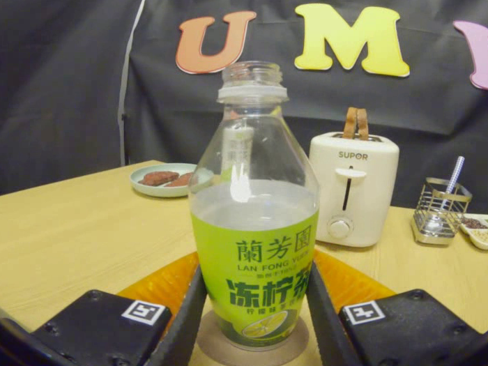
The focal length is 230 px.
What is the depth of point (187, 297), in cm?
8.3
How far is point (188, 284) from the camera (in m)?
0.096
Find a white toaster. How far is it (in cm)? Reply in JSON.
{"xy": [353, 162], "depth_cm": 27.3}
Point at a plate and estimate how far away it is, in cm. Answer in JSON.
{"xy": [161, 192], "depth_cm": 45.8}
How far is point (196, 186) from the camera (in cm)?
9.9
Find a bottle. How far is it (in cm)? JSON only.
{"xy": [251, 185], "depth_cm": 9.2}
